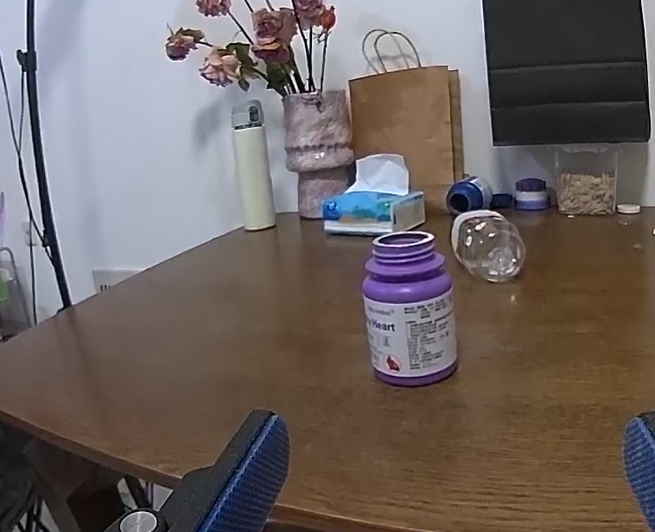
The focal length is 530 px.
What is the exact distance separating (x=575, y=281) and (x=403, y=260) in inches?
10.50

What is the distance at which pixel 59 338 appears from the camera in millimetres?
570

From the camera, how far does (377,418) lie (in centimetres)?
33.3

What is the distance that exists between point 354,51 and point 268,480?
1010mm

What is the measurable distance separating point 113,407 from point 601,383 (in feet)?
1.215

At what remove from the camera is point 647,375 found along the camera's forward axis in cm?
31.2

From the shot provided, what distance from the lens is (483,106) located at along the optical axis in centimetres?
91.1

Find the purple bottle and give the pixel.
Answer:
(410, 321)

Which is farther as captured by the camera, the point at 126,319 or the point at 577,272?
the point at 126,319

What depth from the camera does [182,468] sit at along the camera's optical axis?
0.307 meters

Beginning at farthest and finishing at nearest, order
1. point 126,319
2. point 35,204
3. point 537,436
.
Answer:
1. point 35,204
2. point 126,319
3. point 537,436

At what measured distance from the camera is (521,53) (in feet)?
2.446

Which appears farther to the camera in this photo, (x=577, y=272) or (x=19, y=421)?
(x=577, y=272)

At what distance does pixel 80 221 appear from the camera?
5.105 feet

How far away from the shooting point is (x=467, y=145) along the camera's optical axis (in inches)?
37.34

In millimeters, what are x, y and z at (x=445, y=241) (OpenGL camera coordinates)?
(167, 35, -738)

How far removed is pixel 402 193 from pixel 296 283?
0.907 ft

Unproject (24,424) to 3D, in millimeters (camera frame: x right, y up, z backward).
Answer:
(-268, -129, -388)
